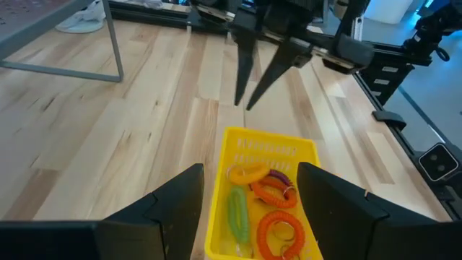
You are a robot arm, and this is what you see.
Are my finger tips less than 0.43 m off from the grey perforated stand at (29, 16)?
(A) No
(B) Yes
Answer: (B)
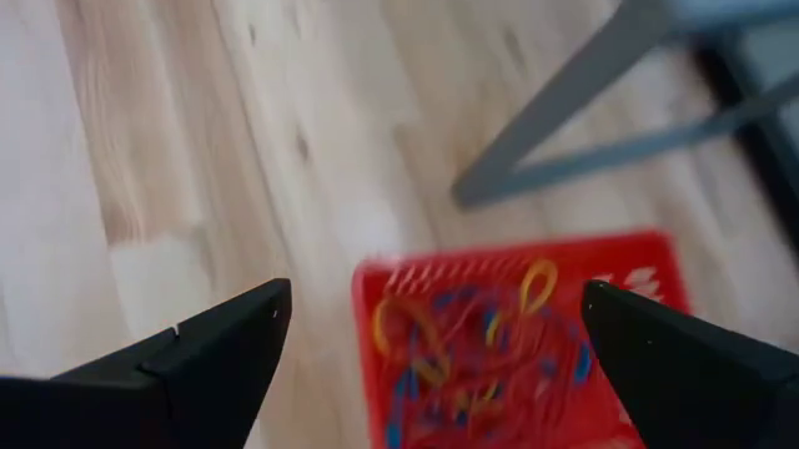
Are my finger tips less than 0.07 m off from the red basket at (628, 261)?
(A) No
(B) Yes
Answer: (A)
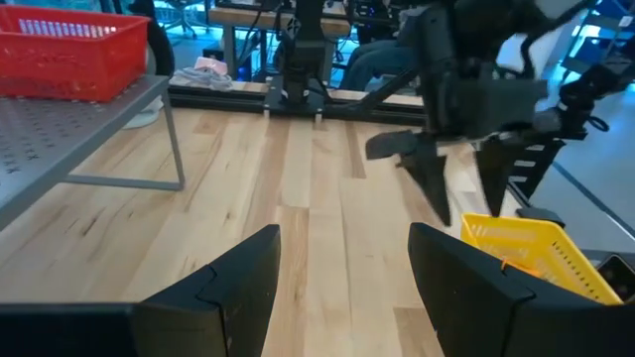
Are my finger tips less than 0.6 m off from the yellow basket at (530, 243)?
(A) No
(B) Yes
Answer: (B)
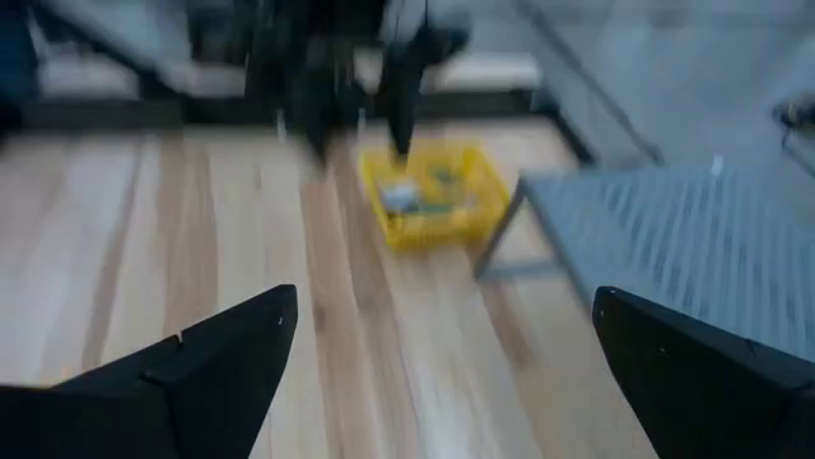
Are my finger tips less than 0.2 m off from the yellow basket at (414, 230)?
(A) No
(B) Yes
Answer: (A)
